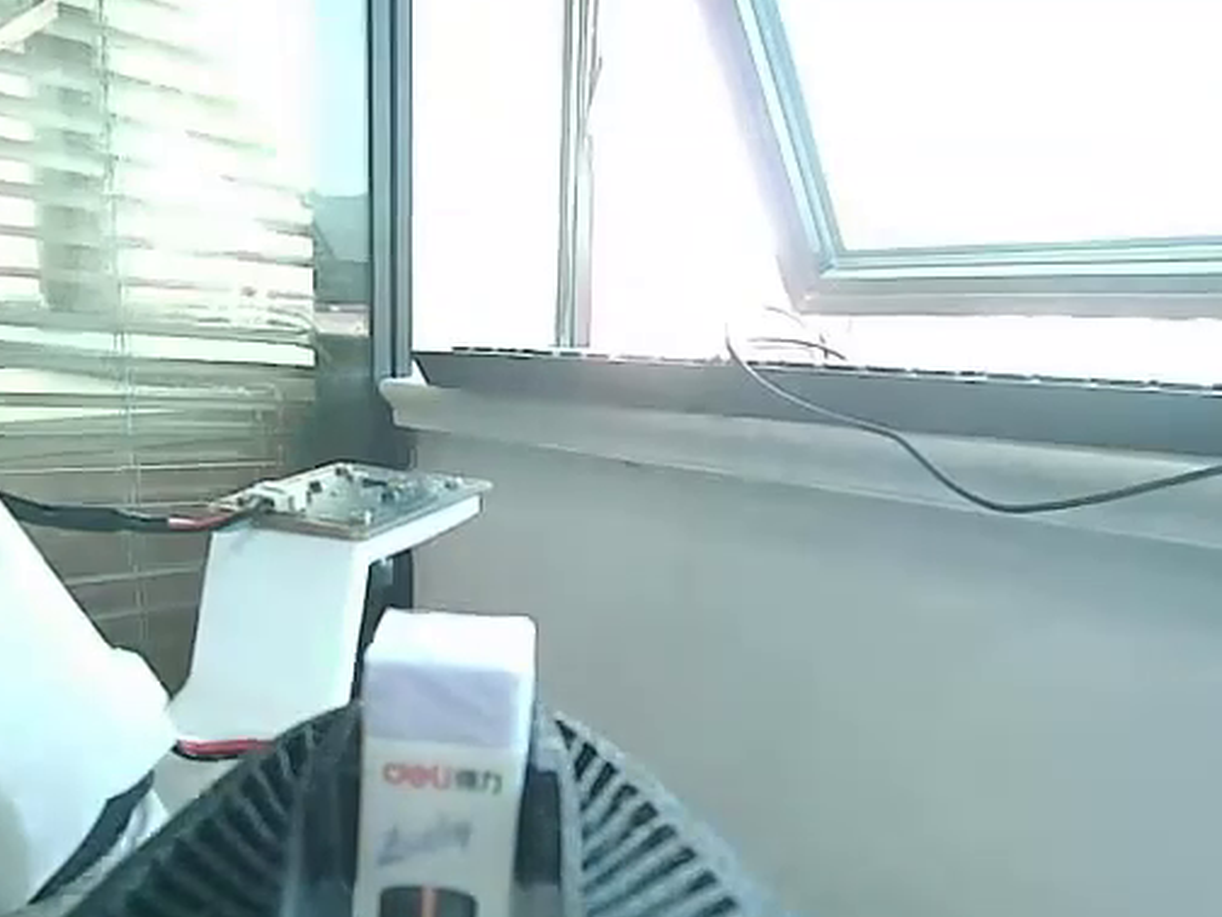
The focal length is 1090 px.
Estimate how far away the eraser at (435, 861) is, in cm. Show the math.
True size ≈ 1.7 cm
Opposite edges: (358, 858), (515, 866)
Size in the image = √((515 - 358)² + (866 - 858)²) = 157 px
Depth = focal length × true size / size in the image = 1090 × 1.7 / 157 = 11.8 cm
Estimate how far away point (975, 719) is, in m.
0.50
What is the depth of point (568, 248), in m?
0.86
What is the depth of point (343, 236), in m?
0.81
